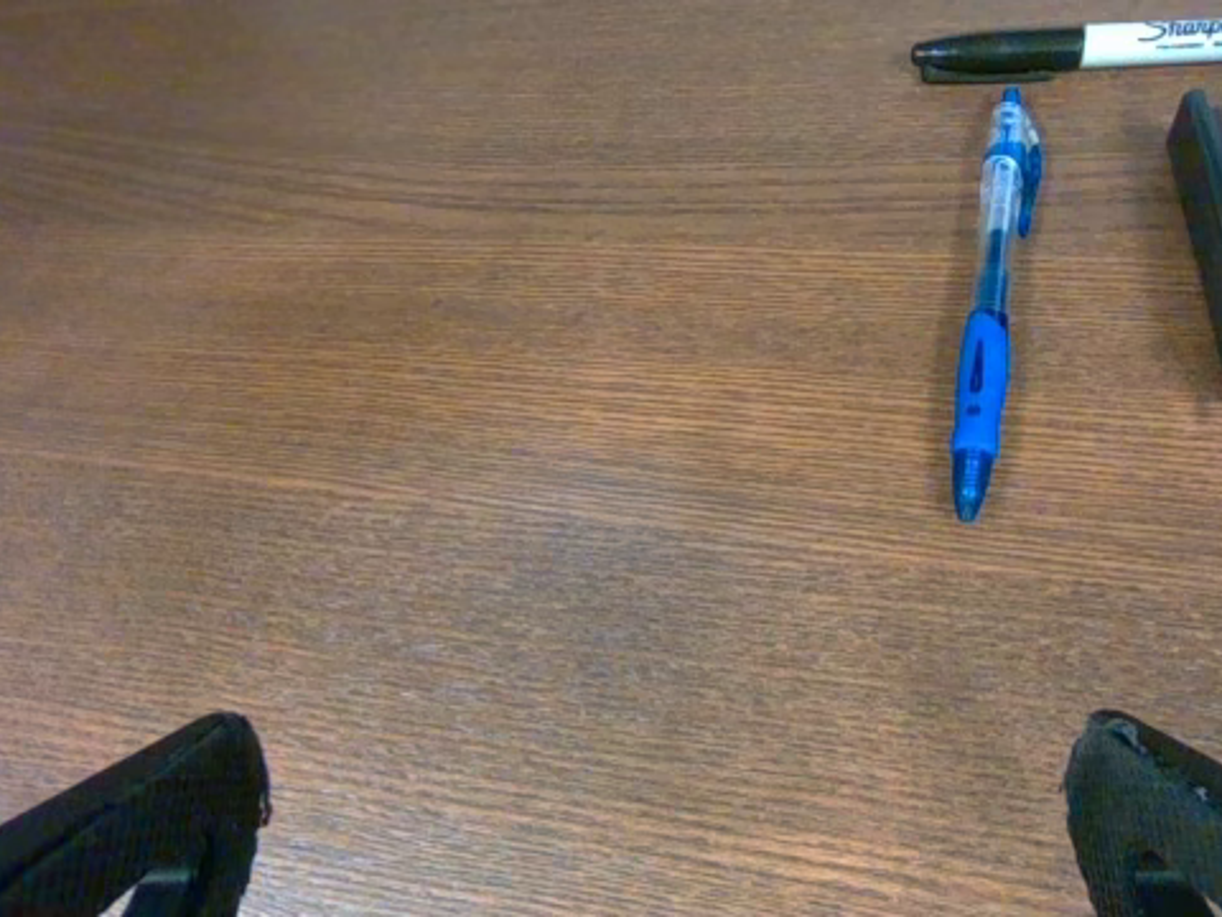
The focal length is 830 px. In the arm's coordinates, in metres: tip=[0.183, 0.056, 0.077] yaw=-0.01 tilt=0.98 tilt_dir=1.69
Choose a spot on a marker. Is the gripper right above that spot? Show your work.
Marker: pixel (994, 54)
Spot straight below the gripper: (755, 832)
Error right in the image ≈ 0.085 m
Error up in the image ≈ 0.220 m
Image right, in the arm's axes = (cos(yaw), sin(yaw)) = (cos(-0.01), sin(-0.01)) = (1.000, -0.010)
Image up, in the arm's axes = (-sin(yaw), cos(yaw)) = (0.010, 1.000)
Move = error right × image right + error up × image up = 0.085 × (1.000, -0.010) + 0.220 × (0.010, 1.000) = (0.087, 0.219) m
Target = tip + move = (0.183, 0.056) + (0.087, 0.219) = (0.270, 0.275) m
Length of the move = √(0.087² + 0.219²) = 0.236 m
Lined up (within 0.02 m)? 0.236 ≥ 0.02, so no
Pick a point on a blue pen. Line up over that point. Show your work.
Blue pen: pixel (1011, 174)
Spot straight below the gripper: (755, 832)
Error right in the image ≈ 0.080 m
Error up in the image ≈ 0.168 m
Image right, in the arm's axes = (cos(yaw), sin(yaw)) = (cos(-0.01), sin(-0.01)) = (1.000, -0.010)
Image up, in the arm's axes = (-sin(yaw), cos(yaw)) = (0.010, 1.000)
Move = error right × image right + error up × image up = 0.080 × (1.000, -0.010) + 0.168 × (0.010, 1.000) = (0.082, 0.167) m
Target = tip + move = (0.183, 0.056) + (0.082, 0.167) = (0.265, 0.223) m
Length of the move = √(0.082² + 0.167²) = 0.186 m
Already lined up (within 0.02 m)? 0.186 ≥ 0.02, so no
